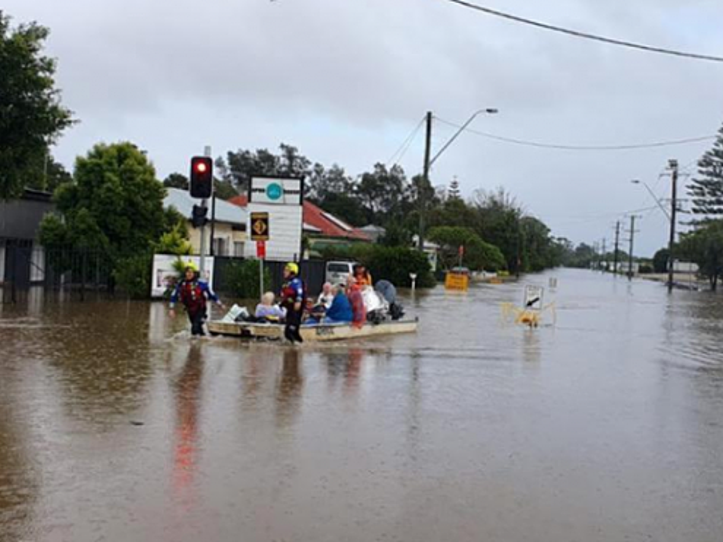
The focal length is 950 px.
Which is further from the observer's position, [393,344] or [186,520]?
[393,344]

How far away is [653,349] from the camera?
1842 centimetres

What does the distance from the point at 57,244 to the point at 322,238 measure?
100ft

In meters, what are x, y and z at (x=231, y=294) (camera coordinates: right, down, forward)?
(-4.34, 0.78, 32.14)

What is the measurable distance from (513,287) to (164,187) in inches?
1198

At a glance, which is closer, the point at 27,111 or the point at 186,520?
the point at 186,520

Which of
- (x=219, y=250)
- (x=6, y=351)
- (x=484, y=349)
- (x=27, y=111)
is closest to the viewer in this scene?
(x=6, y=351)

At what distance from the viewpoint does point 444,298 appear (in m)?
38.3

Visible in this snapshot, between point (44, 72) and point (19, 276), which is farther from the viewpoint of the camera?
point (19, 276)

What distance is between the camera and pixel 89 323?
19.9m

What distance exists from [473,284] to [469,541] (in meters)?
58.9

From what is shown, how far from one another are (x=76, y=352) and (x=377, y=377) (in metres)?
4.87

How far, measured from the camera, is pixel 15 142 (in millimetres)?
23498

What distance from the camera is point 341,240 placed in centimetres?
6482

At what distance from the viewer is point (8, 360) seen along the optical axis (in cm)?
1347

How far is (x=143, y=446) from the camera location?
8202 millimetres

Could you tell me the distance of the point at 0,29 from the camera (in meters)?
23.3

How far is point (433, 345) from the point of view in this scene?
57.8 ft

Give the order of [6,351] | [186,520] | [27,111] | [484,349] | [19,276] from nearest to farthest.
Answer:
1. [186,520]
2. [6,351]
3. [484,349]
4. [27,111]
5. [19,276]

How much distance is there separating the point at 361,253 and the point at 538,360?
33189 millimetres

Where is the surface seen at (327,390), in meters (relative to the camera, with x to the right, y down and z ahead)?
(-0.41, 1.45, 11.59)

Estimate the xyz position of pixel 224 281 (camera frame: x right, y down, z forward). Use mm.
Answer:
(-4638, 347, 32494)

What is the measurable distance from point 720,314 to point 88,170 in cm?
2301
